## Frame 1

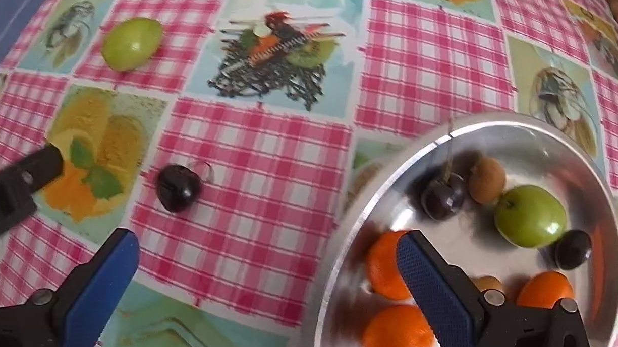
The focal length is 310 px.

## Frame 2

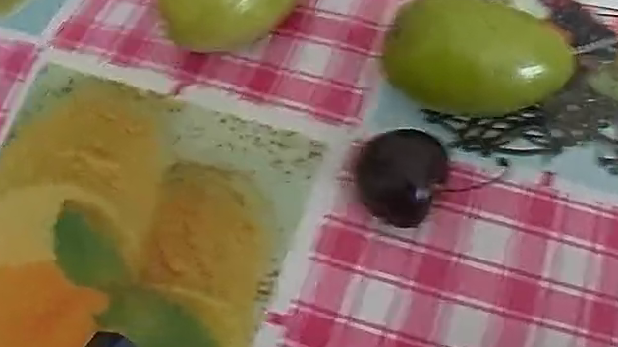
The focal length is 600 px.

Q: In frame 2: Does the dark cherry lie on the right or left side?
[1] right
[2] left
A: 1
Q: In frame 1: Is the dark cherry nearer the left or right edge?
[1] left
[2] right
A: 1
